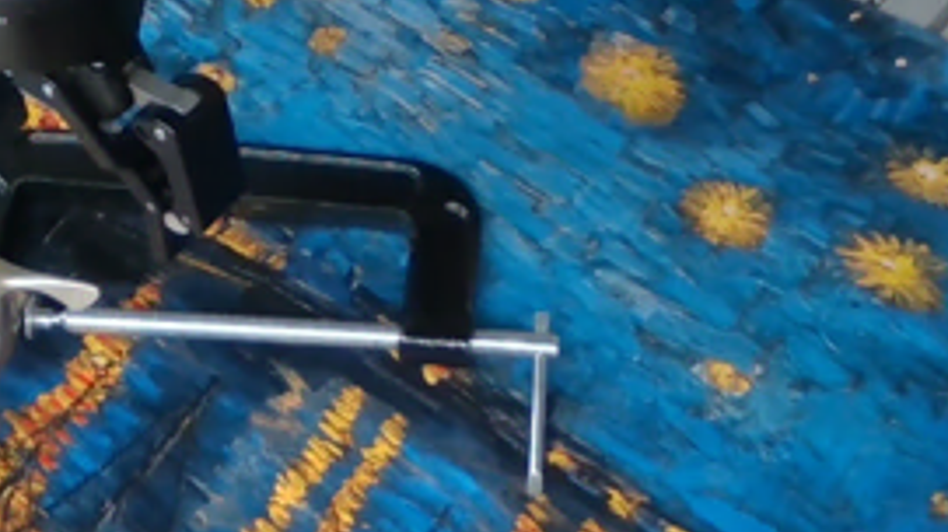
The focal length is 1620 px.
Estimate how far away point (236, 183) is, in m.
0.578
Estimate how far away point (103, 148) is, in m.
0.566
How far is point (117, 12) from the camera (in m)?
0.525
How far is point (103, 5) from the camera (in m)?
0.517
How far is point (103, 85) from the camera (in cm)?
54.3
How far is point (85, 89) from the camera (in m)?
0.553
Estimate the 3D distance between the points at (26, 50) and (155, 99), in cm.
4.6
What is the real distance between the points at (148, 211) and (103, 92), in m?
0.061
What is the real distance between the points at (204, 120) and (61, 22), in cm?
6.0
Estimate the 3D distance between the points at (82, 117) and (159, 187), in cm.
3.8
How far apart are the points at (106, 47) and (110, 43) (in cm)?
0.2
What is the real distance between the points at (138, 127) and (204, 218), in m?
0.042
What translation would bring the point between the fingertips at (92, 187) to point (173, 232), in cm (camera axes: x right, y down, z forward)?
3.7, 2.1, -3.8
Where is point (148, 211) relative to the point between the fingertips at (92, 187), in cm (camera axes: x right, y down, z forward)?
3.0, 1.4, -4.9
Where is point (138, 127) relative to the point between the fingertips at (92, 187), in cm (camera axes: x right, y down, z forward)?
2.8, -1.5, -6.5
